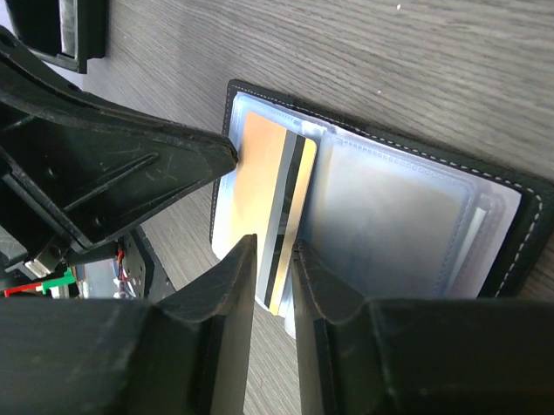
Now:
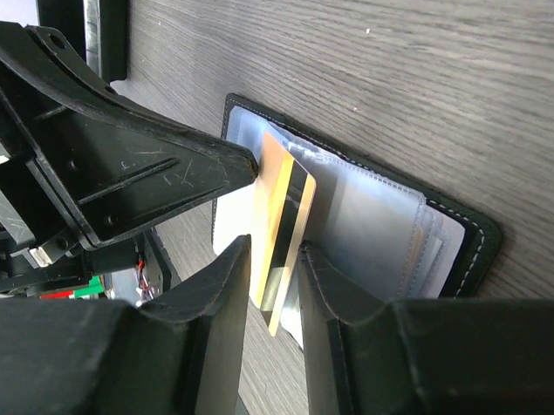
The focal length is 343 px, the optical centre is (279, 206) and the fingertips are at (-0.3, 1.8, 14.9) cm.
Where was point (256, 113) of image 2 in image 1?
[261, 97]
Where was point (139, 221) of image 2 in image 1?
[126, 218]
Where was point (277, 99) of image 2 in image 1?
[286, 81]
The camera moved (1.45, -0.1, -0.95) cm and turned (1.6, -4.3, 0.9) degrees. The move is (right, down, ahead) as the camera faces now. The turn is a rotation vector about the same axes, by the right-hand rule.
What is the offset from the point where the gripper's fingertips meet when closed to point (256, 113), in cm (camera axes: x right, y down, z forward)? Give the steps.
Same point in image 1: (261, 97)
Lens distortion: small
Corrected for the turn = (261, 97) rotated by (-1.6, 4.3, -0.9) degrees = (285, 108)
Parallax in x = 285 − 256 = 29 px
Pixels from centre = 285 − 279 = 6 px
Depth = (focal length × move right − pixels from centre × move ahead) ÷ parallax = (343 × 1.45 − 6 × (-0.95)) ÷ 29 = (497.35 − (-5.7)) ÷ 29 = 503.05 ÷ 29 = 17.3 cm
Right of the camera = (x − centre x) × depth ÷ focal length = (256 − 279) × 17.3 ÷ 343 = -1.2 cm
Down from the camera = (y − centre y) × depth ÷ focal length = (113 − 206) × 17.3 ÷ 343 = -4.7 cm
From the fingertips = (right, down, depth) − fingertips = (-1.2, -4.7, 17.3) − (-0.3, 1.8, 14.9) = (-0.9, -6.5, 2.4) cm
Would the fingertips close on that exact spot? no
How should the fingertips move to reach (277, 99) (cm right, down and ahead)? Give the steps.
Same point in image 1: (286, 81)
Lens distortion: small
Corrected for the turn = (286, 81) rotated by (-1.6, 4.3, -0.9) degrees = (310, 91)
Parallax in x = 310 − 277 = 33 px
Pixels from centre = 310 − 279 = 31 px
Depth = (focal length × move right − pixels from centre × move ahead) ÷ parallax = (343 × 1.45 − 31 × (-0.95)) ÷ 33 = (497.35 − (-29.45)) ÷ 33 = 526.8 ÷ 33 = 16.0 cm
Right of the camera = (x − centre x) × depth ÷ focal length = (277 − 279) × 16.0 ÷ 343 = -0.1 cm
Down from the camera = (y − centre y) × depth ÷ focal length = (99 − 206) × 16.0 ÷ 343 = -5.0 cm
From the fingertips = (right, down, depth) − fingertips = (-0.1, -5.0, 16.0) − (-0.3, 1.8, 14.9) = (0.2, -6.8, 1.1) cm
Would the fingertips close on that exact spot? no
